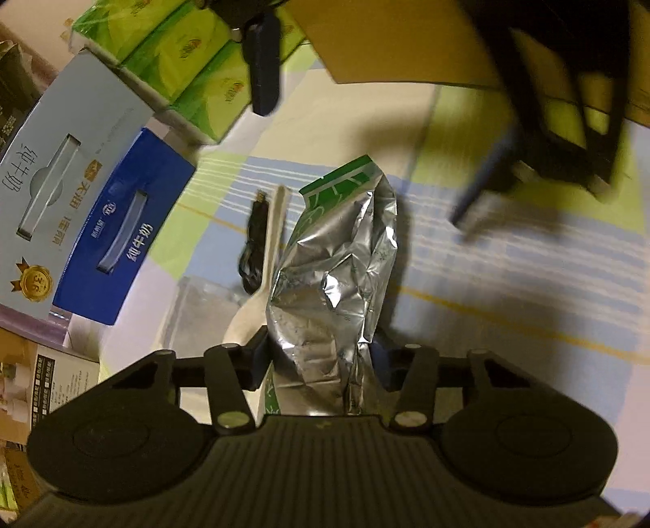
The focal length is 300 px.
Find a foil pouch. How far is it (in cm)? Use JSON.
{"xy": [332, 275], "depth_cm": 13.6}
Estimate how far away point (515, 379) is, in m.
0.071
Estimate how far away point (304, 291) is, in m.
0.135
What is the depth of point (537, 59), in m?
0.141
